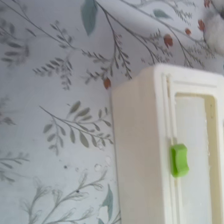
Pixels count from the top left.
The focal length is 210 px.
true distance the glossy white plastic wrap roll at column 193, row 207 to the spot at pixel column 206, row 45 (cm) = 22.7
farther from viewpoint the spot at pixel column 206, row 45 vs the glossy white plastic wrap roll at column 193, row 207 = spot at pixel column 206, row 45
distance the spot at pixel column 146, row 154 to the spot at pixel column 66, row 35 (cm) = 12.3
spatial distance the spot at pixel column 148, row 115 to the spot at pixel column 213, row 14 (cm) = 24.5
